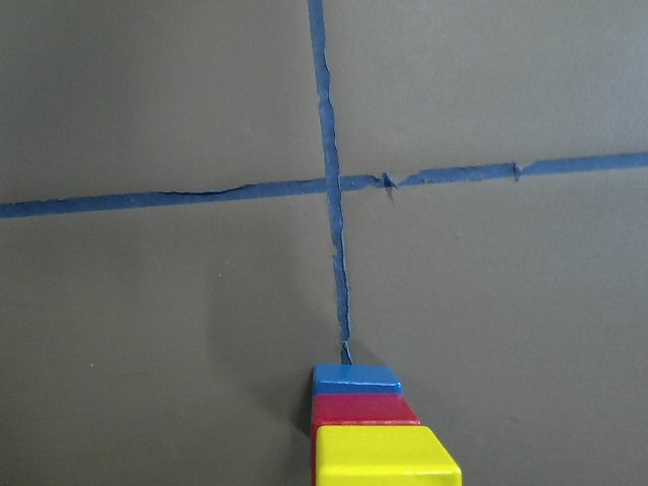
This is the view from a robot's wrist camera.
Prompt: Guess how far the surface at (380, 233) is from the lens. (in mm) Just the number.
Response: 316

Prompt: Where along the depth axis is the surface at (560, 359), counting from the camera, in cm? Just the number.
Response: 31.4

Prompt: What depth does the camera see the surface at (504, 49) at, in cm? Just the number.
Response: 32.5

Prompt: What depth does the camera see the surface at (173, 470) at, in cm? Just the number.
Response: 30.4

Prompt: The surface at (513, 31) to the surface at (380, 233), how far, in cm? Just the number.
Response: 16.9

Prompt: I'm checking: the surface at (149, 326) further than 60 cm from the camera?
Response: no

